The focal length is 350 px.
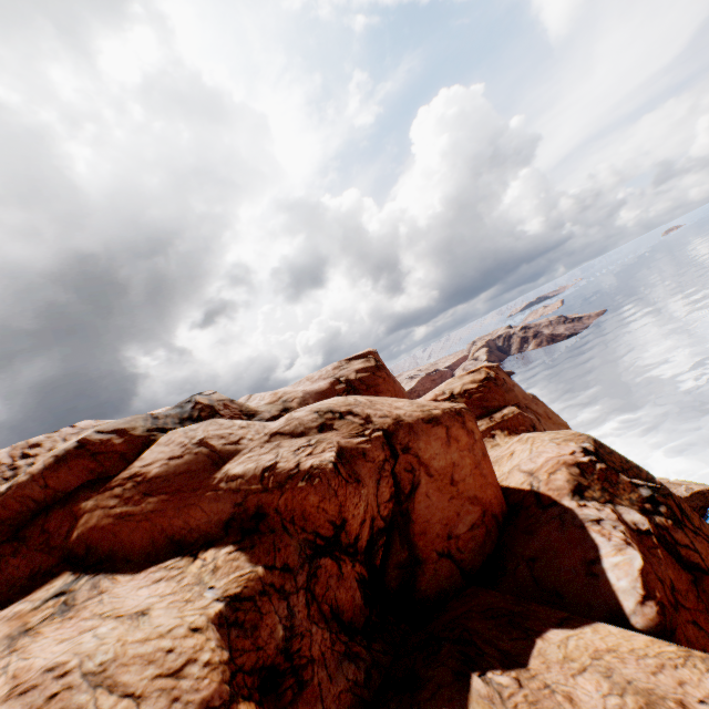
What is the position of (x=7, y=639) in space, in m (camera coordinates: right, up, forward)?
(-11.48, -9.43, 11.72)

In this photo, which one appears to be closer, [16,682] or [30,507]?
[16,682]

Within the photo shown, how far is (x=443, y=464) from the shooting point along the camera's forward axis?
70.1 feet

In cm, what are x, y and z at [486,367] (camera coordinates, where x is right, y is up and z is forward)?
(1733, -167, 4641)

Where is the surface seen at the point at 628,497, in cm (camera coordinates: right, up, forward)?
(1558, -815, 2014)

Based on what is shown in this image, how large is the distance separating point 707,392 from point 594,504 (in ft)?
158

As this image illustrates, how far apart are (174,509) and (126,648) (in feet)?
23.5

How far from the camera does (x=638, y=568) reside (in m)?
15.5

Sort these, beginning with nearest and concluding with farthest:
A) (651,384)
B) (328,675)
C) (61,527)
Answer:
1. (328,675)
2. (61,527)
3. (651,384)

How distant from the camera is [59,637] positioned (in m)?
10.7

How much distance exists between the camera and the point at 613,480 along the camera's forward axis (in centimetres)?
2105

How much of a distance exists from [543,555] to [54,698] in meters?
20.6

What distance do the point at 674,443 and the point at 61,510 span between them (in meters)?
60.4

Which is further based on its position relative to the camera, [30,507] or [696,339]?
[696,339]

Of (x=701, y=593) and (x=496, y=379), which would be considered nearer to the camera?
(x=701, y=593)

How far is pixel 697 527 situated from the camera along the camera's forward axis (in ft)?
67.5

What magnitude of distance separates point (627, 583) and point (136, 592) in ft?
65.2

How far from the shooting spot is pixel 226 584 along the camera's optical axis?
12.9 m

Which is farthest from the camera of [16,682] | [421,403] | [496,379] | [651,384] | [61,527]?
[651,384]

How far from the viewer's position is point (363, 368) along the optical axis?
31.1m

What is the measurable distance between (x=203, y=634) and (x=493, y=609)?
445 inches

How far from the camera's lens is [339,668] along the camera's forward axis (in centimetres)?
1259

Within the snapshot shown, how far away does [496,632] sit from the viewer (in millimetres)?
13469
